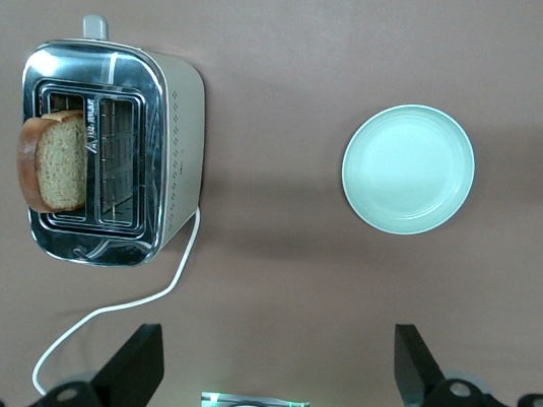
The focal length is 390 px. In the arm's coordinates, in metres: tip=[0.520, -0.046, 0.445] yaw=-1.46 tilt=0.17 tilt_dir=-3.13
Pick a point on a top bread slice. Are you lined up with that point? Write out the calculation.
Top bread slice: at (53, 157)
Going straight down, the gripper lands at: (303, 148)
Error right in the picture ≈ -0.251 m
Error up in the picture ≈ 0.030 m (measured parallel to the ground, though from here the point appears below the landing spot)
Picture right, in the arm's axes = (cos(yaw), sin(yaw)) = (cos(-1.46), sin(-1.46)) = (0.111, -0.994)
Picture up, in the arm's axes = (-sin(yaw), cos(yaw)) = (0.994, 0.111)
Move = error right × picture right + error up × picture up = -0.251 × (0.111, -0.994) + 0.030 × (0.994, 0.111) = (0.002, 0.253) m
Goal = tip + move = (0.520, -0.046) + (0.002, 0.253) = (0.522, 0.207) m
Length of the move = √(0.002² + 0.253²) = 0.253 m
Lined up (within 0.02 m)? 0.253 ≥ 0.02, so no
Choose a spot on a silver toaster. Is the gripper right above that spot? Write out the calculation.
Silver toaster: at (138, 97)
Going straight down, the gripper lands at: (303, 148)
Error right in the picture ≈ -0.166 m
Error up in the picture ≈ 0.087 m
Picture right, in the arm's axes = (cos(yaw), sin(yaw)) = (cos(-1.46), sin(-1.46)) = (0.111, -0.994)
Picture up, in the arm's axes = (-sin(yaw), cos(yaw)) = (0.994, 0.111)
Move = error right × picture right + error up × picture up = -0.166 × (0.111, -0.994) + 0.087 × (0.994, 0.111) = (0.068, 0.175) m
Goal = tip + move = (0.520, -0.046) + (0.068, 0.175) = (0.588, 0.129) m
Length of the move = √(0.068² + 0.175²) = 0.188 m
Lined up (within 0.02 m)? 0.188 ≥ 0.02, so no
